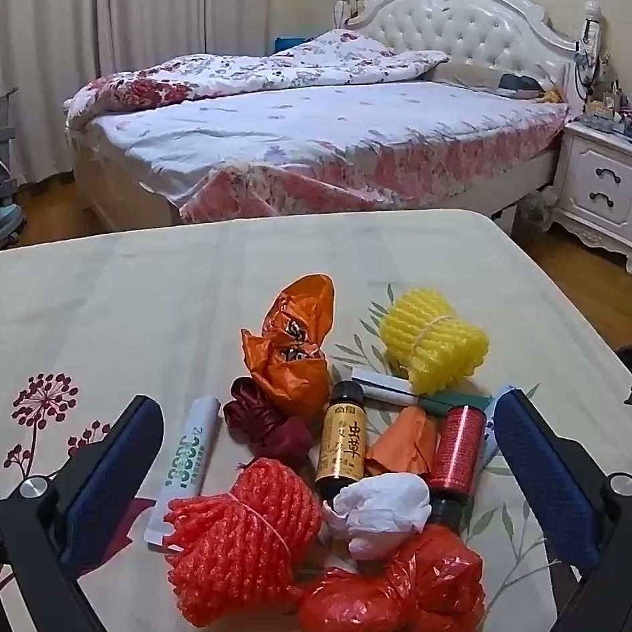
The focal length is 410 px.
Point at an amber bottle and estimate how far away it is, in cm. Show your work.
Pixel: (342, 445)
Edge pixels: (320, 440), (366, 443)
Size in pixels = √((366 − 320)² + (443 − 440)²) = 46 px
Physical size ≈ 2.4 cm
Distance from the camera = focal length × physical size ÷ size in pixels = 410 × 2.4 ÷ 46 = 21.4 cm
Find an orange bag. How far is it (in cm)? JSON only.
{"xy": [295, 345], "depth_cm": 23.9}
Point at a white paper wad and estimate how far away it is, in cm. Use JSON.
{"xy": [382, 509], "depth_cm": 15.1}
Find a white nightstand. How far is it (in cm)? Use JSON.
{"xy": [616, 185], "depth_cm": 144.1}
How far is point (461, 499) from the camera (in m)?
0.17
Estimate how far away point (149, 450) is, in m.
0.09
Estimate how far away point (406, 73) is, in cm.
177.7
